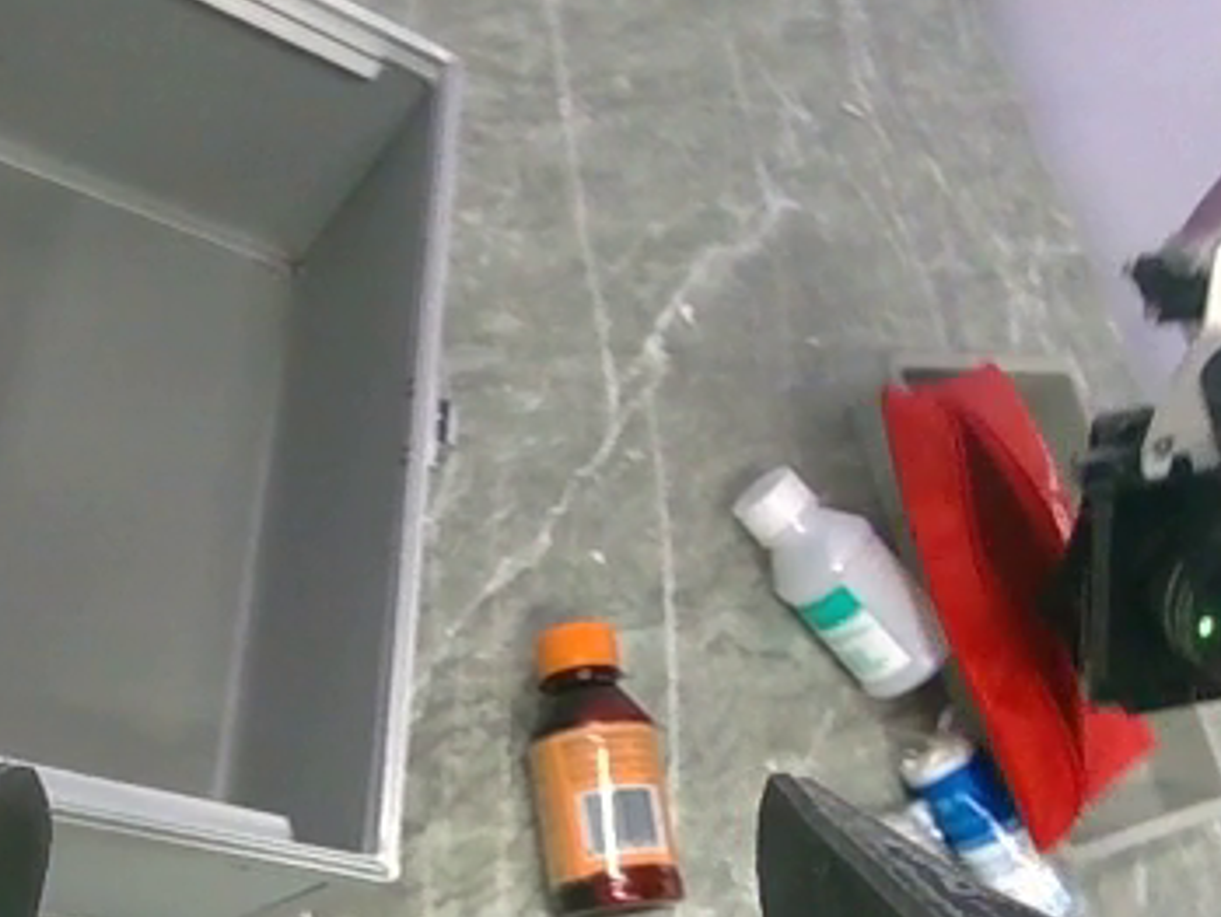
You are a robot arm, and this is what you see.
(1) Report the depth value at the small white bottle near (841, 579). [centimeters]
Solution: 54.4 centimeters from the camera.
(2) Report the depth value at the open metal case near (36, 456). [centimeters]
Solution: 42.7 centimeters from the camera.
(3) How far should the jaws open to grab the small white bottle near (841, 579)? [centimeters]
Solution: Maybe 4.6 centimeters.
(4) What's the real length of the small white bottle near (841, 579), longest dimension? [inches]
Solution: I'd say 4.2 inches.
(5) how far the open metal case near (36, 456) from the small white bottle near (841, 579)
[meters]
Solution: That's roughly 0.309 meters.
